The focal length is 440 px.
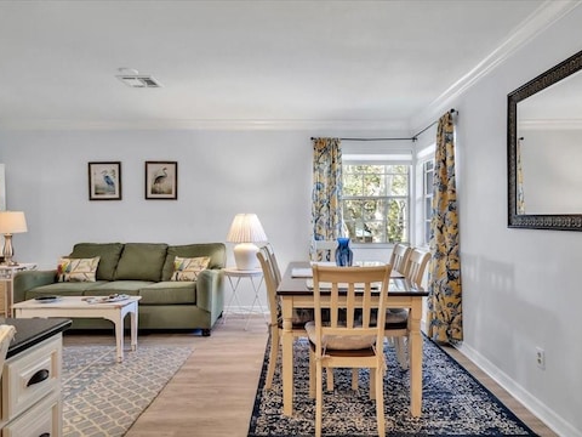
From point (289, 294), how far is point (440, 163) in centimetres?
227

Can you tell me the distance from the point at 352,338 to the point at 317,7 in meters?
1.93

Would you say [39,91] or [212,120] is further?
[212,120]

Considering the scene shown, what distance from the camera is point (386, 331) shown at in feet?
9.38

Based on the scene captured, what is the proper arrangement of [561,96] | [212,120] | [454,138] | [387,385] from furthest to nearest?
1. [212,120]
2. [454,138]
3. [387,385]
4. [561,96]

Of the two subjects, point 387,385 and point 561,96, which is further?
point 387,385

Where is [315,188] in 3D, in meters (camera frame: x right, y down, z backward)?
(0.31, -0.36, -5.35)

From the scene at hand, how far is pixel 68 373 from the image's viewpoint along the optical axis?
3.47m

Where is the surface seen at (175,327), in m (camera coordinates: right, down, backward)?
(-1.19, 1.12, -4.53)

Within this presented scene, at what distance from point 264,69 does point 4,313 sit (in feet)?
14.1

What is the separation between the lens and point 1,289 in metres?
5.22

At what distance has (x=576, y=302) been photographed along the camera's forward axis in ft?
7.41

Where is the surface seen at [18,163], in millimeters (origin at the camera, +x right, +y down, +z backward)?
(-3469, -703, -5663)

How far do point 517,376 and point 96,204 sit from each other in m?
5.04

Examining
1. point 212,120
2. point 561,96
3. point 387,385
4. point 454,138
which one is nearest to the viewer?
point 561,96

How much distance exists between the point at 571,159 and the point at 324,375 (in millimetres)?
2149

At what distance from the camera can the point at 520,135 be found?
280 cm

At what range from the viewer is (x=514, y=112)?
2890mm

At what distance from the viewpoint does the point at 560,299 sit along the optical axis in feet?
7.86

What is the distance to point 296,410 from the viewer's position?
2.73 meters

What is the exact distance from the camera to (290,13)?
261cm

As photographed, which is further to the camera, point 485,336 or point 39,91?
point 39,91

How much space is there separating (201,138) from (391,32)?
3.27 metres
